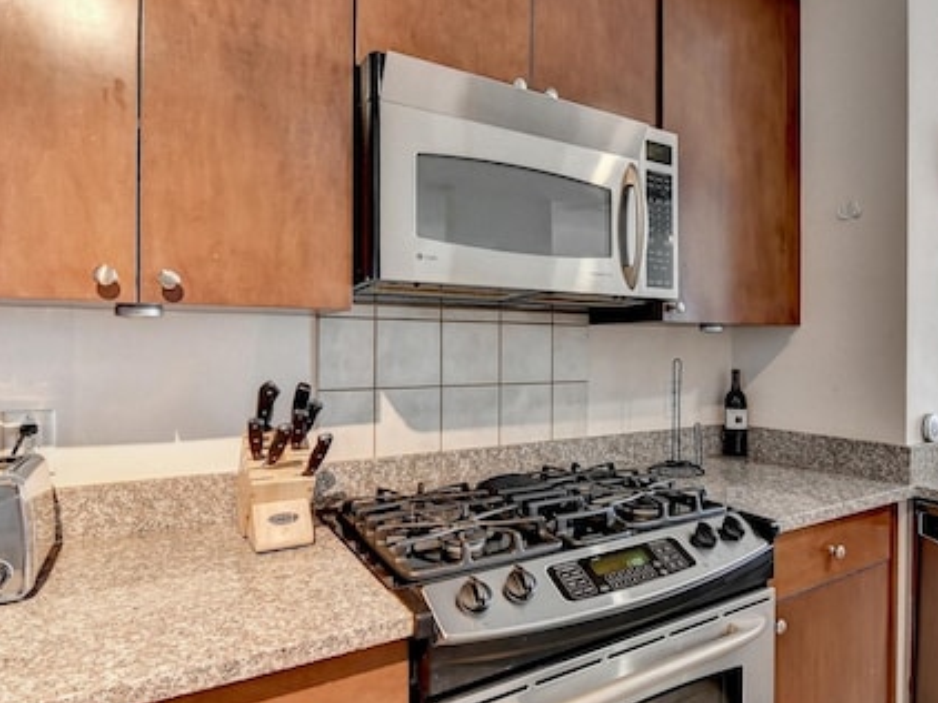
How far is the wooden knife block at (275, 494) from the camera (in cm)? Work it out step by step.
Opposite edges: (285, 448), (285, 550)
True size ≈ 19.2 cm
Size in pixels = 550 - 448 = 102 px
Focal length ≈ 660 px
Distance = focal length × true size / size in pixels = 660 × 19.2 / 102 = 124.2 cm
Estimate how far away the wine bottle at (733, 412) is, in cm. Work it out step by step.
Opposite edges: (736, 368), (734, 457)
True size ≈ 30.6 cm
Size in pixels = √((736 - 734)² + (457 - 368)²) = 89 px
Distance = focal length × true size / size in pixels = 660 × 30.6 / 89 = 226.9 cm
